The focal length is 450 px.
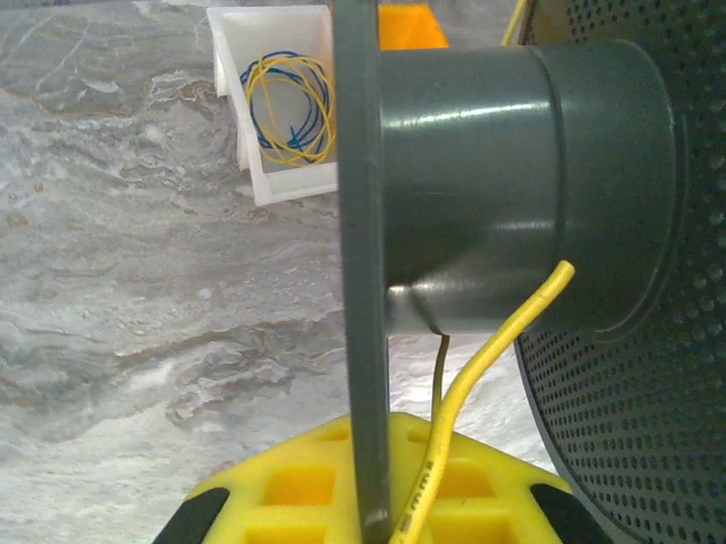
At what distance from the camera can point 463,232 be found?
0.354 feet

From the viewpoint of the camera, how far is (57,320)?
1.184 feet

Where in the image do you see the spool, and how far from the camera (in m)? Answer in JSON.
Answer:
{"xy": [475, 181], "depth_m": 0.104}

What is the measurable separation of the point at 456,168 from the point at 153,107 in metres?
0.439

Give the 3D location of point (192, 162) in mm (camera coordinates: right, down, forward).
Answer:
(-174, -109, 438)

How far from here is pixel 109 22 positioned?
0.460m

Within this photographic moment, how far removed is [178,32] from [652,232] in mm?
530

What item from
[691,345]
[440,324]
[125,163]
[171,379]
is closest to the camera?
[691,345]

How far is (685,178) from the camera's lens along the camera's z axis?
0.324ft

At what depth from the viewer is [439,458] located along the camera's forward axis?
0.209 feet

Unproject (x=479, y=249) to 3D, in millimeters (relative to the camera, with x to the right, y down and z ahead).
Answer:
(27, -6, 109)

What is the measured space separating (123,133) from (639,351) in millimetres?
465

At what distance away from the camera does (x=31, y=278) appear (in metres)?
0.365

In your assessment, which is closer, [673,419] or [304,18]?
[673,419]

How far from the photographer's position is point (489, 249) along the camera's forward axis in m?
0.109

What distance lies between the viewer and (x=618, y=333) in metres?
0.124

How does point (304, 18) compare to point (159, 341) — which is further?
point (304, 18)

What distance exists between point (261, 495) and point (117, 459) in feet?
1.154
